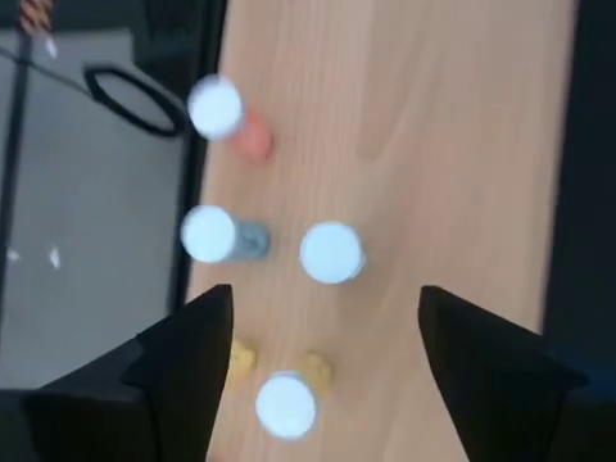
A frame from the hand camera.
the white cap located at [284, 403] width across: 2.7cm
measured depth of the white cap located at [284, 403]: 18.0cm
